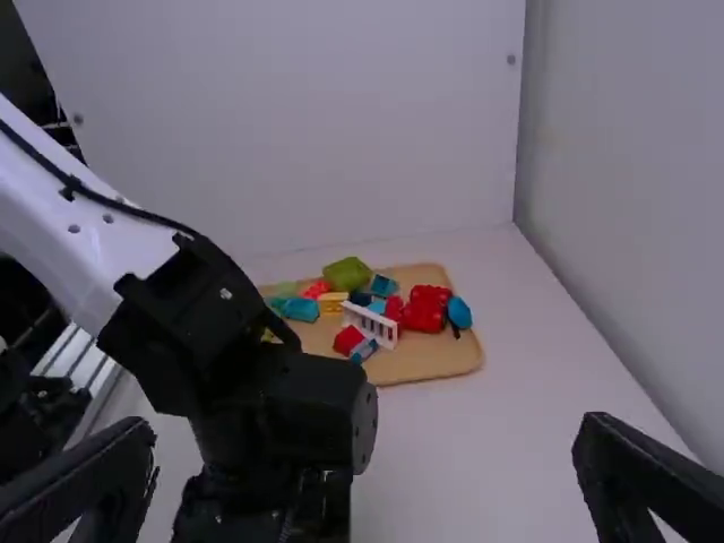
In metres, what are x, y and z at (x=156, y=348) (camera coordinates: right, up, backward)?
(-0.109, -0.038, -0.232)

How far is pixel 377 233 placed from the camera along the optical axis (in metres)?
0.901

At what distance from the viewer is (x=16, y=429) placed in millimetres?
443

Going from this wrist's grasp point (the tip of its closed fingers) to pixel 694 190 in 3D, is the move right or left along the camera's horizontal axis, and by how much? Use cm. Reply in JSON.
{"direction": "right", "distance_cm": 33.0}

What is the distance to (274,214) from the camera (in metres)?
0.866

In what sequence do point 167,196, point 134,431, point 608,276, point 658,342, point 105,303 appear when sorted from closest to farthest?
point 134,431, point 105,303, point 658,342, point 608,276, point 167,196

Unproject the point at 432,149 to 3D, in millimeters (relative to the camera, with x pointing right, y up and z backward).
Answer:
(128, 234, -819)

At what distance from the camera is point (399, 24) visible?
70.8 cm

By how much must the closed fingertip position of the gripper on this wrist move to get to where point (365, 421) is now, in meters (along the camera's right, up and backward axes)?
(0.001, -0.055, -0.180)

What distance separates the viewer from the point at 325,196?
85.2 cm

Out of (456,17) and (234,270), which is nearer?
(234,270)

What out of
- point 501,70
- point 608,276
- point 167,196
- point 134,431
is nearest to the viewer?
point 134,431

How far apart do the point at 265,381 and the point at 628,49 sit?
0.552 m

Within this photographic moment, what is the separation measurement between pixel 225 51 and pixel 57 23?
0.253m

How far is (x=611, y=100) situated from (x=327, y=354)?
49.9 cm

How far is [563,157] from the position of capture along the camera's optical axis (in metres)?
0.700

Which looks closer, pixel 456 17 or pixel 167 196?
pixel 456 17

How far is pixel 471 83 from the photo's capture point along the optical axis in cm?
76.2

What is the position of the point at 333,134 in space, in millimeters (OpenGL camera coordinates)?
(-54, 255, -791)

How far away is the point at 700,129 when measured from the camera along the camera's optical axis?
42.3 centimetres

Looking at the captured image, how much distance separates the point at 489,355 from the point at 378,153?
1.386 feet

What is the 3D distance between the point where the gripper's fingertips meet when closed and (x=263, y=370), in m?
0.186

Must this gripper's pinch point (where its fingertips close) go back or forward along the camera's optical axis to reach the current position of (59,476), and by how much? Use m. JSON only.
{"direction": "back", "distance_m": 0.027}

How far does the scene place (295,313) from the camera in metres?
0.696

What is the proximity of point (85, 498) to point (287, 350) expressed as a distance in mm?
212

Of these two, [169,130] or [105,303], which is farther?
[169,130]

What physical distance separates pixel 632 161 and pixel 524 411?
327mm
